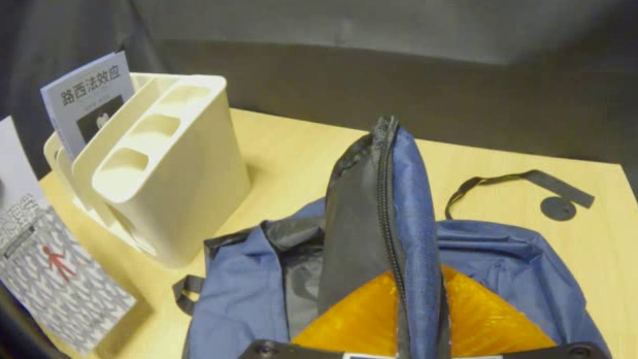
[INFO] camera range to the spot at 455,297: 112 mm
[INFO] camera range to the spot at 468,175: 499 mm
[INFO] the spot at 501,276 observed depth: 284 mm
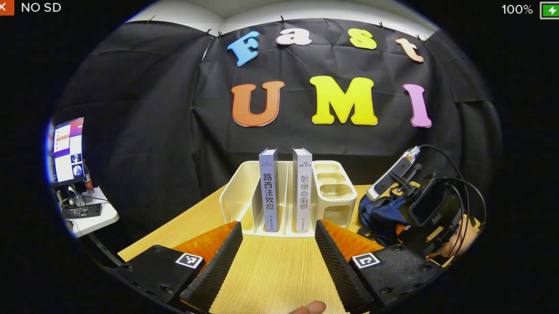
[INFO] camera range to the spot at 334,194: 383 mm
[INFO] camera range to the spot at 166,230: 336 mm
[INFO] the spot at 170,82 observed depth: 596 mm
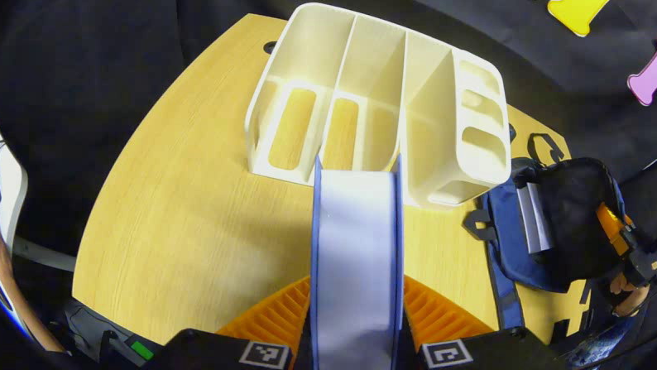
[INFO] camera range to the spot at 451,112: 316 mm
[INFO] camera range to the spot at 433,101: 375 mm
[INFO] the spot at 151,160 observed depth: 321 mm
